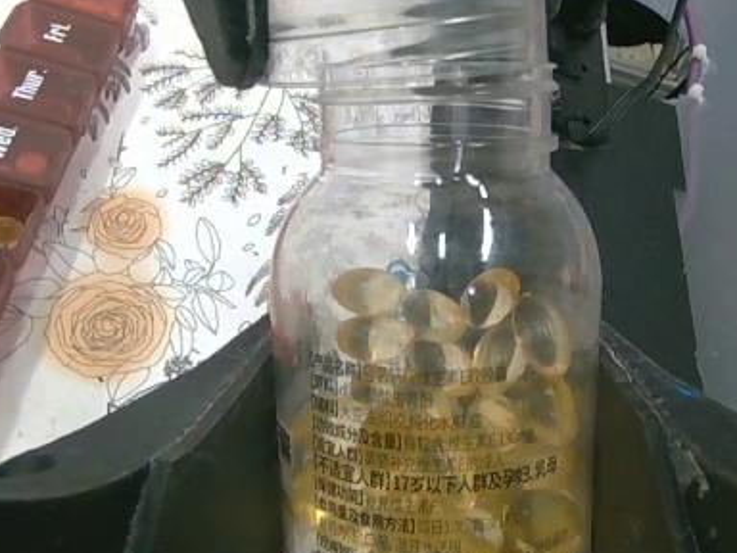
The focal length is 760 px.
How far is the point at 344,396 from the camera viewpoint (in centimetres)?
10.2

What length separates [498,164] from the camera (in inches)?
3.75

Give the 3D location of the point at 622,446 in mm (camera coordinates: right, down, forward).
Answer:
(34, 23, 99)

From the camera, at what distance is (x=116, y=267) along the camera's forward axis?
283 mm

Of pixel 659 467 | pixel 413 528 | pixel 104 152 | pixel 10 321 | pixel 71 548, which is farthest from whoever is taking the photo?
pixel 104 152

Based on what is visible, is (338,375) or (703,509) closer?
(703,509)

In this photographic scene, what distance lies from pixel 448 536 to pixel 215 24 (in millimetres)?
72

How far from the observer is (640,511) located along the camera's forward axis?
0.09 m

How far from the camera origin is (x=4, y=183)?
267 millimetres

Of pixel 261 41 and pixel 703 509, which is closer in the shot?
pixel 703 509

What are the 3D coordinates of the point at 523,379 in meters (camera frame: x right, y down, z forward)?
(0.021, 0.014, 0.099)

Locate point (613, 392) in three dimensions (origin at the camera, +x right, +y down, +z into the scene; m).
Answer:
(0.034, 0.016, 0.104)

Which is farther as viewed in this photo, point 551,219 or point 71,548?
point 551,219

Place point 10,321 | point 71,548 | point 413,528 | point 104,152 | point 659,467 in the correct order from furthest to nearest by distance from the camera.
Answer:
point 104,152 → point 10,321 → point 413,528 → point 659,467 → point 71,548

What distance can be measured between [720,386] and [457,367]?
0.875 ft

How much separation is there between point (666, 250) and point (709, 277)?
2.5 cm

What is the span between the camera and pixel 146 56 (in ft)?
1.10

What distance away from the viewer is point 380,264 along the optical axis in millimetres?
98

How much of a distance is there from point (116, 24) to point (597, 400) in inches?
10.69

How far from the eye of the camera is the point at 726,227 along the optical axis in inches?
14.60

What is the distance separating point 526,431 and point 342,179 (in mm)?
42

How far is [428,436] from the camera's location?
9.8 cm
